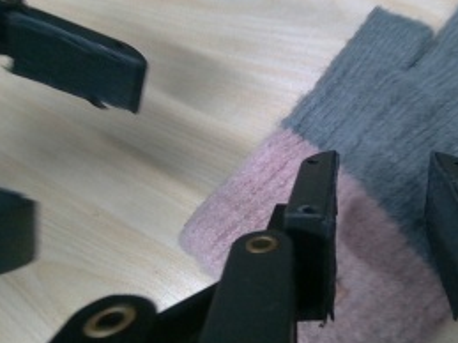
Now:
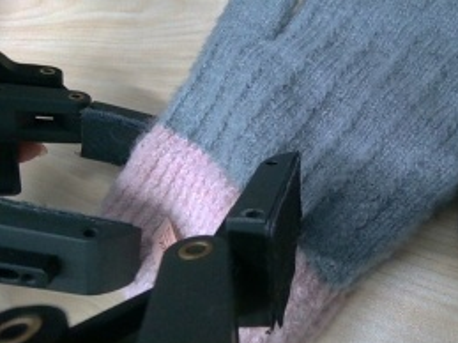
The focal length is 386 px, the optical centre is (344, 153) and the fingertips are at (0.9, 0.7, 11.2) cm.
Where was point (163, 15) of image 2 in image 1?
[248, 6]
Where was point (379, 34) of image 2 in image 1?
out of view
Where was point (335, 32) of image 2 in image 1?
out of view
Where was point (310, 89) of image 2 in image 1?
[446, 124]
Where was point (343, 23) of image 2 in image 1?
out of view
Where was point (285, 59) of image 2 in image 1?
[423, 91]
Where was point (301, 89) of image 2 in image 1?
[438, 122]
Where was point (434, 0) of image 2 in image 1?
out of view
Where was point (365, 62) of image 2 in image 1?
out of view
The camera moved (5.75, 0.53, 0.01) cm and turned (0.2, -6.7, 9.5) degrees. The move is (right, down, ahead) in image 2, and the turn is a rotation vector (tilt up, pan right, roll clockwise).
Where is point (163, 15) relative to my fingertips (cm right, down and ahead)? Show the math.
Match in image 1: (248, 6)
Lens distortion: small
Without the rotation = (248, 6) rotated by (-0.2, 6.7, -9.5) degrees = (273, 25)
Shift in x = 273 - 163 = 110 px
Pixels from centre = 273 - 344 = -71 px
Depth = (focal length · move right - pixels from centre · move ahead) / shift = (386 · 5.75 - (-71) · 0.01) / 110 = (2219.5 - (-0.71)) / 110 = 2220.21 / 110 = 20.2 cm
Right of the camera = (x - centre x) · depth / focal length = (163 - 344) · 20.2 / 386 = -9.5 cm
Down from the camera = (y - centre y) · depth / focal length = (15 - 153) · 20.2 / 386 = -7.2 cm
Offset = (right, down, depth) - fingertips = (-9.5, -7.2, 20.2) - (0.9, 0.7, 11.2) = (-10.4, -7.9, 9.0) cm
Would closing now pinch that exact spot? no
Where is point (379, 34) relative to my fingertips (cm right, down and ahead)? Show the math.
Match in image 1: out of view, so can't triangulate
Depth by eye ≈ 13.1 cm
Right of the camera = (x - centre x) · depth / focal length = (379 - 344) · 13.1 / 386 = 1.2 cm
Down from the camera = (y - centre y) · depth / focal length = (34 - 153) · 13.1 / 386 = -4.0 cm
Offset = (right, down, depth) - fingertips = (1.2, -4.0, 13.1) - (0.9, 0.7, 11.2) = (0.3, -4.7, 1.9) cm
Would closing now pinch that exact spot? no
